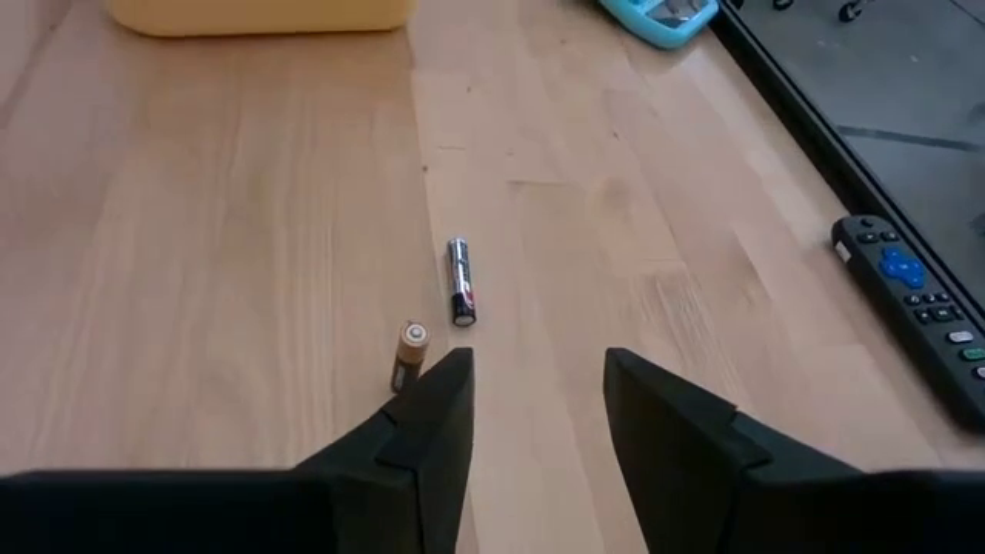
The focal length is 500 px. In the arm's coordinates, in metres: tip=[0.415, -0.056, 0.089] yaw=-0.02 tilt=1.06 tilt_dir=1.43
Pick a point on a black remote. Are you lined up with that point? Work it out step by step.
Black remote: at (916, 300)
Where the gripper would land if it went straight down: (470, 490)
Error right in the picture ≈ 0.242 m
Error up in the picture ≈ 0.111 m
Picture right, in the arm's axes = (cos(yaw), sin(yaw)) = (cos(-0.02), sin(-0.02)) = (1.000, -0.020)
Picture up, in the arm's axes = (-sin(yaw), cos(yaw)) = (0.020, 1.000)
Move = error right · picture right + error up · picture up = 0.242 · (1.000, -0.020) + 0.111 · (0.020, 1.000) = (0.244, 0.106) m
Target = tip + move = (0.415, -0.056) + (0.244, 0.106) = (0.659, 0.050) m
Length of the move = √(0.244² + 0.106²) = 0.266 m
Lined up (within 0.02 m)? 0.266 ≥ 0.02, so no
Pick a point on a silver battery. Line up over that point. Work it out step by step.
Silver battery: at (459, 283)
Where the gripper would land if it went straight down: (470, 490)
Error right in the picture ≈ -0.010 m
Error up in the picture ≈ 0.086 m
Picture right, in the arm's axes = (cos(yaw), sin(yaw)) = (cos(-0.02), sin(-0.02)) = (1.000, -0.020)
Picture up, in the arm's axes = (-sin(yaw), cos(yaw)) = (0.020, 1.000)
Move = error right · picture right + error up · picture up = -0.010 · (1.000, -0.020) + 0.086 · (0.020, 1.000) = (-0.008, 0.086) m
Target = tip + move = (0.415, -0.056) + (-0.008, 0.086) = (0.407, 0.030) m
Length of the move = √((-0.008)² + 0.086²) = 0.086 m
Lined up already (within 0.02 m)? 0.086 ≥ 0.02, so no
